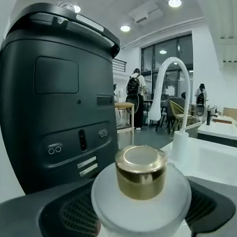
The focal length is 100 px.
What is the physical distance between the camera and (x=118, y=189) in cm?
7.8

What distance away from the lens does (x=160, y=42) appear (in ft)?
15.589

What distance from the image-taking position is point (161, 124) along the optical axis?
9.140 ft

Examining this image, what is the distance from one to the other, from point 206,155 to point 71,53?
766 mm

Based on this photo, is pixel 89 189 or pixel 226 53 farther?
pixel 226 53

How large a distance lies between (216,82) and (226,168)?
4480 mm

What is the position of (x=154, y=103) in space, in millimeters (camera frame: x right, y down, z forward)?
(79, -35, 224)

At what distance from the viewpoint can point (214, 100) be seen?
3.065 m

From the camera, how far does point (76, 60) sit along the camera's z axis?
386mm

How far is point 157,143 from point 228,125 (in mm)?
1164

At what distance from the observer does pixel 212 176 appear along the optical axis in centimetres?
35.2

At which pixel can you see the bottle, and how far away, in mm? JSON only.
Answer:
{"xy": [143, 220], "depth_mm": 53}

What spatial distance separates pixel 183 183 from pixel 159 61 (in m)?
6.183

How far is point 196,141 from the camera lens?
48.7 centimetres

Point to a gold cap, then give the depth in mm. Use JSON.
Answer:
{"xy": [142, 173], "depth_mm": 62}

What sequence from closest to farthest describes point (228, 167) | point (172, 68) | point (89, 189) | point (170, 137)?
point (89, 189)
point (228, 167)
point (170, 137)
point (172, 68)

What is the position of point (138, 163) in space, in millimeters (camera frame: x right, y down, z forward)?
(13, 32, 69)

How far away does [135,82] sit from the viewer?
7.569ft

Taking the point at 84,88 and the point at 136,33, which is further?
the point at 136,33
